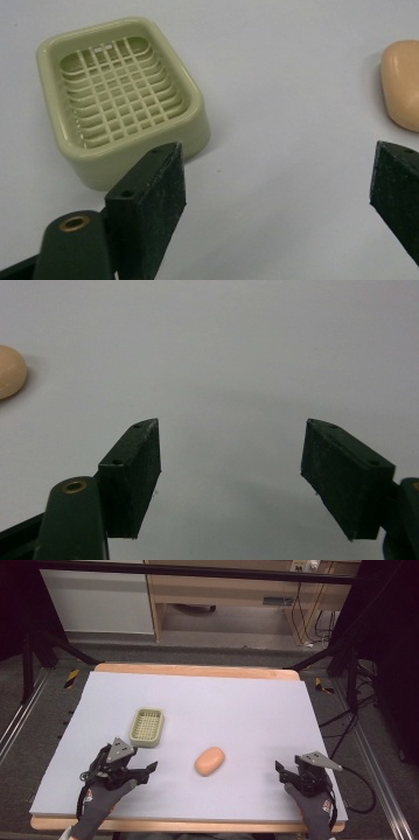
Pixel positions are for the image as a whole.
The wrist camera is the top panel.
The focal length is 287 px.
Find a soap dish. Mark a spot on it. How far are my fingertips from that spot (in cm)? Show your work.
Where the fingertips would meet: at (271, 163), depth ≈ 11.4 cm
Soap dish: at (123, 96), depth ≈ 19.5 cm
Forward = object depth - fingertip depth = 19.5 - 11.4 = 8.1 cm
Right of the fingertips ≈ -9.5 cm
Down from the fingertips ≈ -4.0 cm
Straight-line distance = sqrt(forward^2 + right^2 + down^2) = sqrt(8.1^2 + (-9.5)^2 + (-4.0)^2) = 13.1 cm
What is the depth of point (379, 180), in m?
0.10
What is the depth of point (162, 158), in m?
0.09
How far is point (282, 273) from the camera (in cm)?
14.9
